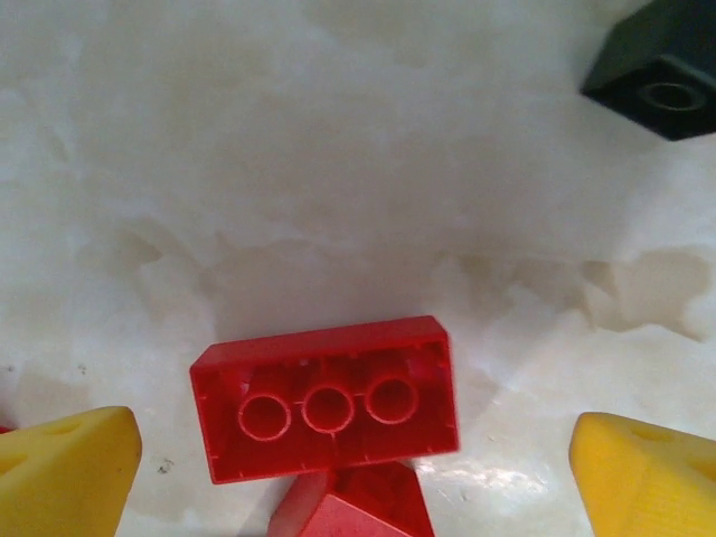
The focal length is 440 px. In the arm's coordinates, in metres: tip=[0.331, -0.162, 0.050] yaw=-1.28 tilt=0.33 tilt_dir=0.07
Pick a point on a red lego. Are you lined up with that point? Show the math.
Red lego: at (349, 396)
Spot straight below the gripper: (349, 400)
Gap right in the picture ≈ 0.000 m
Gap up in the picture ≈ 0.001 m
Picture right, in the arm's axes = (cos(yaw), sin(yaw)) = (cos(-1.28), sin(-1.28)) = (0.287, -0.958)
Picture up, in the arm's axes = (-sin(yaw), cos(yaw)) = (0.958, 0.287)
Move = gap right × picture right + gap up × picture up = 0.000 × (0.287, -0.958) + 0.001 × (0.958, 0.287) = (0.001, 0.000) m
New position = tip + move = (0.331, -0.162) + (0.001, 0.000) = (0.332, -0.162) m
Distance to move = √(0.001² + 0.000²) = 0.001 m
Lined up (within 0.02 m)? 0.001 < 0.02, so yes
